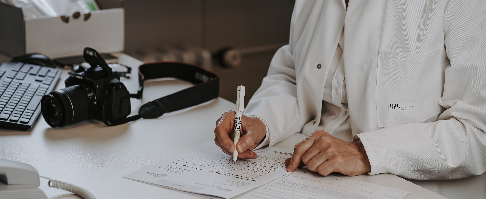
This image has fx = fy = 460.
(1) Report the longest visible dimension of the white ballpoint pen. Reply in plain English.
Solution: It's 126 mm long.
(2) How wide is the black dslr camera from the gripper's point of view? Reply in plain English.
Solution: About 150 mm across.
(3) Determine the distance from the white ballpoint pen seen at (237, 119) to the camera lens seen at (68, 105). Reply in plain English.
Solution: Just about 335 mm.
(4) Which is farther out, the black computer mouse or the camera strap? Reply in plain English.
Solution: It would be the black computer mouse.
